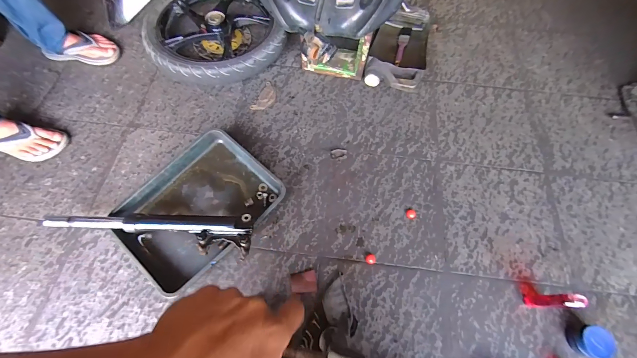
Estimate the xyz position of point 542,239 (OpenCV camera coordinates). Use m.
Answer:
(0.552, 0.150, 0.674)

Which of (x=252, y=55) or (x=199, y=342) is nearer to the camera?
(x=199, y=342)

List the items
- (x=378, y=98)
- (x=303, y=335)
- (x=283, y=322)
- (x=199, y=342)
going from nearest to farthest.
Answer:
(x=199, y=342) → (x=283, y=322) → (x=303, y=335) → (x=378, y=98)

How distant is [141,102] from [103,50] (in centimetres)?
21.8

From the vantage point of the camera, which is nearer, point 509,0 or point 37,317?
point 37,317

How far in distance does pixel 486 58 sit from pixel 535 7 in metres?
0.39

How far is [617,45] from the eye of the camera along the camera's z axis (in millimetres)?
1048

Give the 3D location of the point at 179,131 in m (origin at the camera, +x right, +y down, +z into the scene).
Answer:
(-0.400, -0.137, 0.788)

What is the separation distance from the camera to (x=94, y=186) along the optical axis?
71.5cm

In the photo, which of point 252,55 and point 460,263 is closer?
point 460,263

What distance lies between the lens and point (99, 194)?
2.314 ft

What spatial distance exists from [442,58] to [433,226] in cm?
58.7

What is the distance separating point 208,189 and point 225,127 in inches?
7.94

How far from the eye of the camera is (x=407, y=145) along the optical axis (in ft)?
2.55

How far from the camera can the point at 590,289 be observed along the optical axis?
628 mm

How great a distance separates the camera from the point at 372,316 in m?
0.61

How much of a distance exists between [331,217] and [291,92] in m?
0.42

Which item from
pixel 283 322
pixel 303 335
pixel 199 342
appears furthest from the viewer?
pixel 303 335

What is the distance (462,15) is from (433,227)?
0.83 meters

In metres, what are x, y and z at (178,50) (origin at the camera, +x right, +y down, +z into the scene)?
(-0.432, -0.395, 0.842)

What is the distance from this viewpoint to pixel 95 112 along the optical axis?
806 mm

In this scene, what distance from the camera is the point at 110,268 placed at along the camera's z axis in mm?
638

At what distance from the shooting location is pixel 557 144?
774 millimetres
